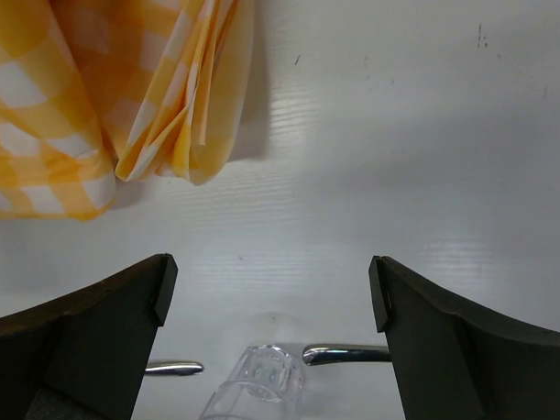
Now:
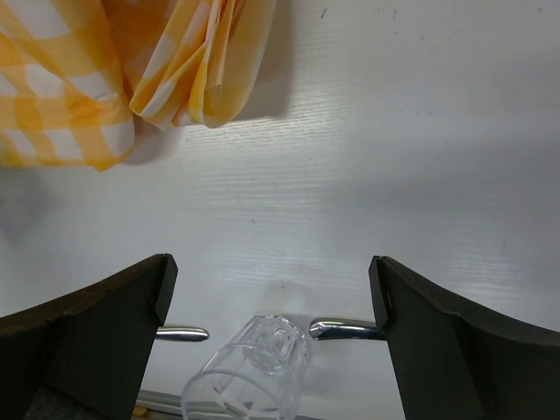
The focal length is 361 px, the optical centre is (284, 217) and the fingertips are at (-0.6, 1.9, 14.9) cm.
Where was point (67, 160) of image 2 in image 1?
[47, 214]
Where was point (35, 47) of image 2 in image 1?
[9, 113]
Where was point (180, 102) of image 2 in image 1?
[163, 156]
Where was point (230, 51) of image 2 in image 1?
[211, 109]
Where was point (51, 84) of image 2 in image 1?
[26, 142]
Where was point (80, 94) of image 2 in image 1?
[57, 152]
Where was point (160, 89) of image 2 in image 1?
[145, 153]
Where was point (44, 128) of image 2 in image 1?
[20, 185]
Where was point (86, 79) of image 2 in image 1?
[65, 140]
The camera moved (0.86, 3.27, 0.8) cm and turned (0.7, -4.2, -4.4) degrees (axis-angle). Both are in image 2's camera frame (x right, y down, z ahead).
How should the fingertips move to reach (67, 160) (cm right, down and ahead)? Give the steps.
Same point in image 1: (47, 214)
Lens distortion: small
With the camera's turn undone = (47, 214) rotated by (-0.7, 4.2, 4.4) degrees = (84, 202)
Disparity in y = 202 - 160 = 42 px
Pixels from centre = 202 - 217 = -15 px
Depth = (focal length * move down - pixels from centre * move ahead) / disparity = (361 * 3.27 - (-15) * 0.8) / 42 = (1180.47 - (-12)) / 42 = 1192.47 / 42 = 28.4 cm
Right of the camera ≈ -17.4 cm
Down from the camera ≈ -4.5 cm
From the fingertips = (right, down, depth) - fingertips = (-17.4, -4.5, 28.4) - (-0.6, 1.9, 14.9) = (-16.8, -6.4, 13.5) cm
If I closed now, would that point be between the fingertips? no
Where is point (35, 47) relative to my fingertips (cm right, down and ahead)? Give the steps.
Same point in image 1: (9, 113)
Lens distortion: small
With the camera's turn undone = (9, 113) rotated by (-0.7, 4.2, 4.4) degrees = (58, 104)
Disparity in y = 104 - 47 = 57 px
Pixels from centre = 104 - 217 = -113 px
Depth = (focal length * move down - pixels from centre * move ahead) / disparity = (361 * 3.27 - (-113) * 0.8) / 57 = (1180.47 - (-90.4)) / 57 = 1270.87 / 57 = 22.3 cm
Right of the camera ≈ -15.7 cm
Down from the camera ≈ -10.7 cm
From the fingertips = (right, down, depth) - fingertips = (-15.7, -10.7, 22.3) - (-0.6, 1.9, 14.9) = (-15.1, -12.6, 7.4) cm
If I closed now, would that point be between the fingertips? no
